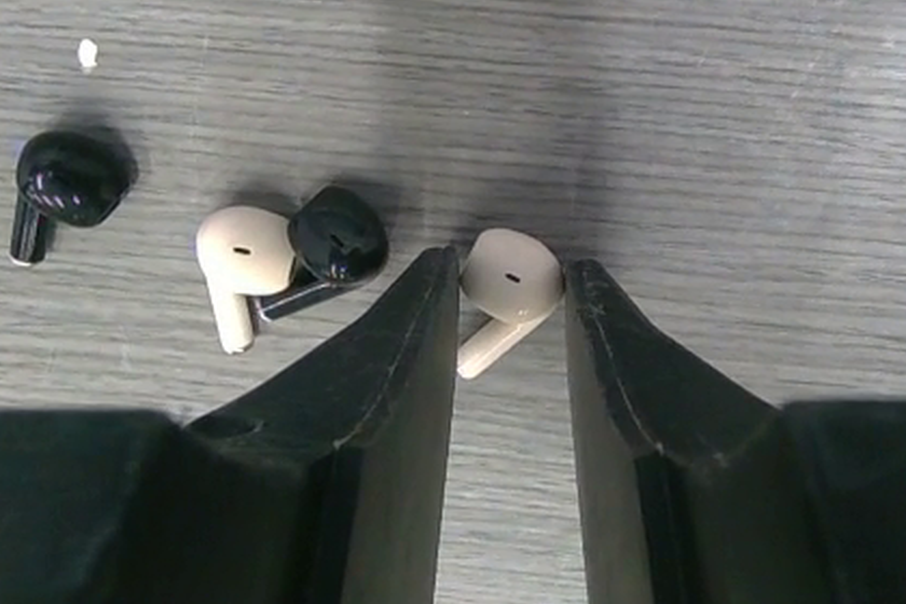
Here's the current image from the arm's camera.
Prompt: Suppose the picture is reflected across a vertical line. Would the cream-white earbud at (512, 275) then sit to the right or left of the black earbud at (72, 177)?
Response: Left.

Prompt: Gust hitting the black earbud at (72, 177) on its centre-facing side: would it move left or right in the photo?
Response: Left.

